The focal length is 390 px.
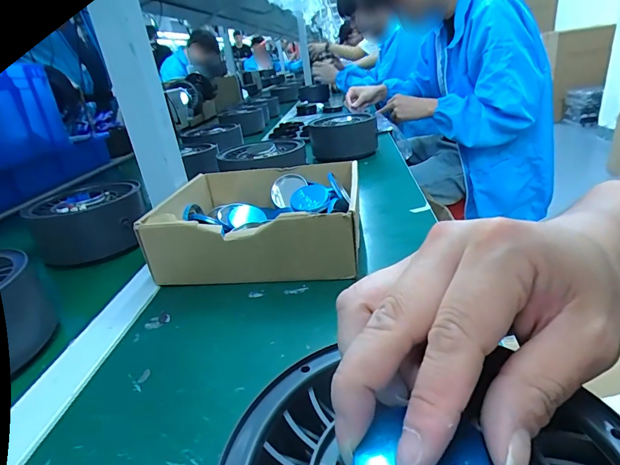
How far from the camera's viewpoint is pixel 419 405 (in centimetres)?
12.5

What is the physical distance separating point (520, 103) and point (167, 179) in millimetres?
961

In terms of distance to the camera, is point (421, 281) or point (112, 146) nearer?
point (421, 281)

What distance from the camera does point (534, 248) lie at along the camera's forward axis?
0.438 feet

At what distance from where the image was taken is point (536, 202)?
1220 mm

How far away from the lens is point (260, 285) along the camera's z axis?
1.227ft

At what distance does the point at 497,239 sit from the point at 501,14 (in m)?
1.104

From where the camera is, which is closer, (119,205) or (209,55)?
(119,205)

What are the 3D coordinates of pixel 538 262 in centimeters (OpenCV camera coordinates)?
(7.8, 1.0, 13.2)

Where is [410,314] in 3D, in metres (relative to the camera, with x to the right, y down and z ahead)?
(0.037, 0.030, 0.141)

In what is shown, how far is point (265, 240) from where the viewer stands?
345 mm

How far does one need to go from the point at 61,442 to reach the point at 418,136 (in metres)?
1.611

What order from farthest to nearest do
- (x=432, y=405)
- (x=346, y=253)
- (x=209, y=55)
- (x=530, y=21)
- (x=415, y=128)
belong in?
(x=209, y=55) > (x=415, y=128) > (x=530, y=21) > (x=346, y=253) > (x=432, y=405)

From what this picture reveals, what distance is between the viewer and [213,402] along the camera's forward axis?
0.250m

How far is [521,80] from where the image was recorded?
1004 mm

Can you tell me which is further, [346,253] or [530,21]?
[530,21]

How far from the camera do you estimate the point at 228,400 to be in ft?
0.818

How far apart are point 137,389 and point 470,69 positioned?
112.9cm

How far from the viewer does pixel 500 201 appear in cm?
122.5

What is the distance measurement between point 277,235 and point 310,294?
2.47 inches

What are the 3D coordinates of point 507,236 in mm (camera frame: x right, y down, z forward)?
(69, 1, 135)

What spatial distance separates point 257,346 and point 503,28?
3.472ft

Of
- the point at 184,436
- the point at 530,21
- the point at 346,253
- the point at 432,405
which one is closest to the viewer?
the point at 432,405
